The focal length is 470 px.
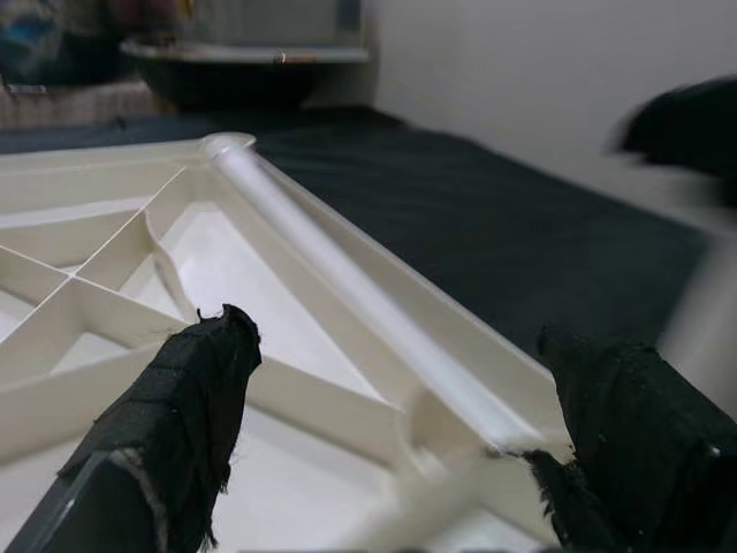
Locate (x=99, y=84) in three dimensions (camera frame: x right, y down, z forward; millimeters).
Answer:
(-567, -399, 967)

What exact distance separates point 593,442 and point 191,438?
66 mm

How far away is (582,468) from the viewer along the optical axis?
8.4 centimetres

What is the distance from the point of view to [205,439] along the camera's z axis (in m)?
0.076

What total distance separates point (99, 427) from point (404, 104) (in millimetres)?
877

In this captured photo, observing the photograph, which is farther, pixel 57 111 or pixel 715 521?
pixel 57 111

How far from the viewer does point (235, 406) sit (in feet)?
0.299

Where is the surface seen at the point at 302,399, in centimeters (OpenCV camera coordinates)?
(-3.3, 5.6, 21.7)

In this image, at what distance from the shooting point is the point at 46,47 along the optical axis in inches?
35.17

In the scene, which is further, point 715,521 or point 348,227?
point 348,227

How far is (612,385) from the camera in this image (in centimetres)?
7.8

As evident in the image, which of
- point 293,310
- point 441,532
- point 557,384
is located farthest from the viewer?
point 293,310

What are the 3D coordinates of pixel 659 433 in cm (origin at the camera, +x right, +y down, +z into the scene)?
(4.0, 2.2, 6.7)

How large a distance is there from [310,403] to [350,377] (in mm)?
30

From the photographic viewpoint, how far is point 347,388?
21.0 centimetres

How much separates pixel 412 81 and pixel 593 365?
84.4cm

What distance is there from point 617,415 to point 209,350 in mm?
68

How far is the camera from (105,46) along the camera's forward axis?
960mm

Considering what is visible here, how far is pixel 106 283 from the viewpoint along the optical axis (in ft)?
0.915

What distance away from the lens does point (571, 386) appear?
9.1 cm

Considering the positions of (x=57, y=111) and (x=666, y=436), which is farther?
(x=57, y=111)

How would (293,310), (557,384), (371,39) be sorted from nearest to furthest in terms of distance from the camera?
1. (557,384)
2. (293,310)
3. (371,39)

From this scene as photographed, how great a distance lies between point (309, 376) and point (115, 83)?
1.015 m
